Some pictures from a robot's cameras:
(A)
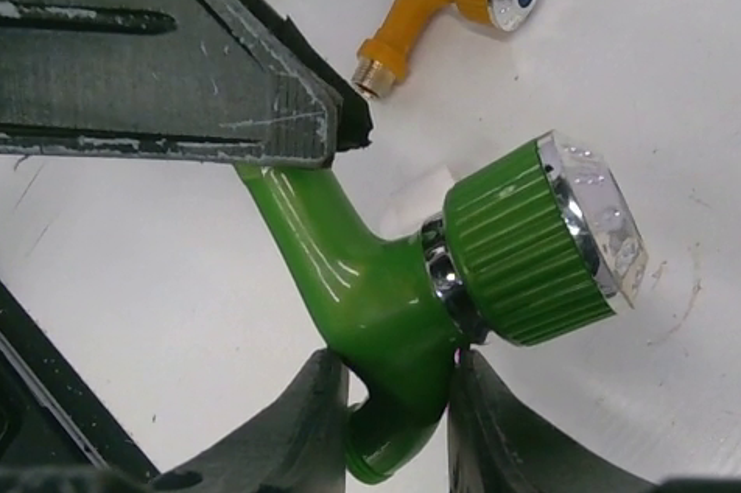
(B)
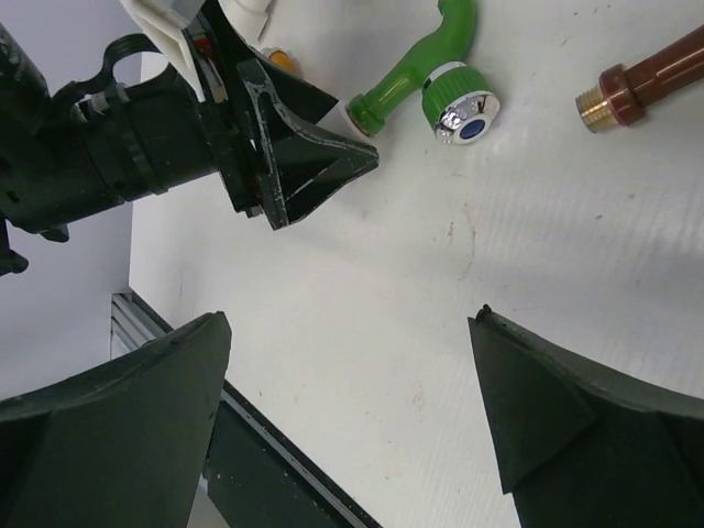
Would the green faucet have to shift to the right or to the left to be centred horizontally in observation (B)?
left
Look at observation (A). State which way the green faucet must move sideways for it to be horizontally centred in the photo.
left
